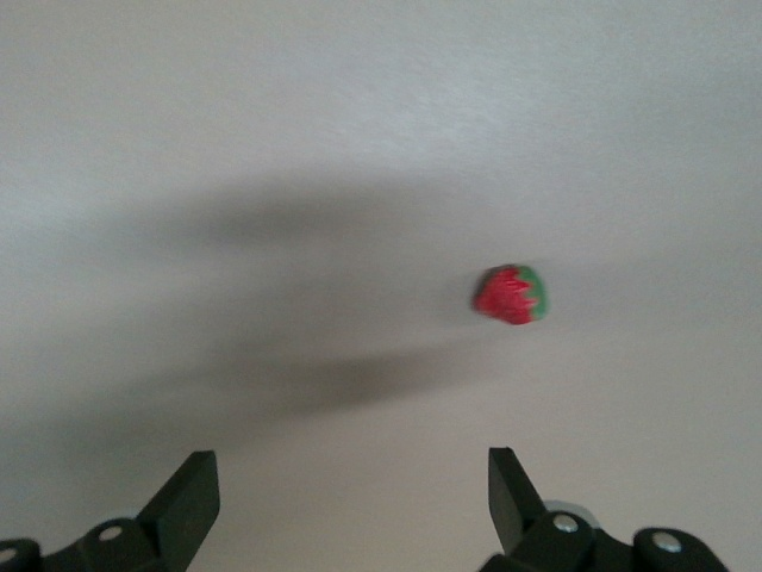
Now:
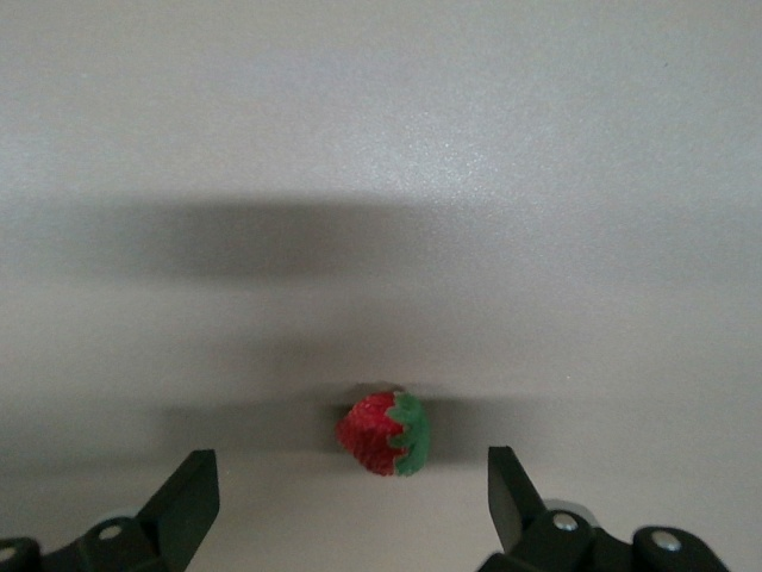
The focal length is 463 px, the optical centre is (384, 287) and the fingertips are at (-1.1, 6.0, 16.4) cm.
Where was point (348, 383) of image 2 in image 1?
[479, 270]
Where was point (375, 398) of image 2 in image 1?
[506, 273]
